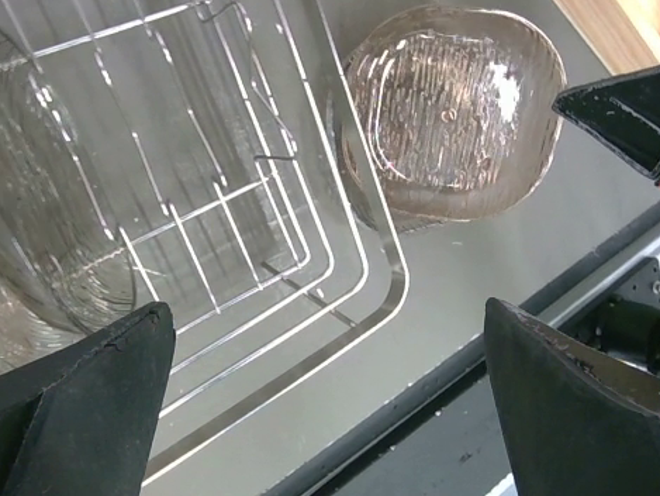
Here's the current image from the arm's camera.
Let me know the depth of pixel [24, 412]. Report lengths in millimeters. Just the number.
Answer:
78
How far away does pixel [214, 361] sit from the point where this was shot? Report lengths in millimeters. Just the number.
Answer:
374
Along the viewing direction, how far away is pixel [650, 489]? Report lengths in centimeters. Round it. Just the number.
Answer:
7
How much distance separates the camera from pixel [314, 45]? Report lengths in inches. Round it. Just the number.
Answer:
15
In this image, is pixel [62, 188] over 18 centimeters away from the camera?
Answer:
Yes.
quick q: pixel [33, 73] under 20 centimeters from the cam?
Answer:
No.
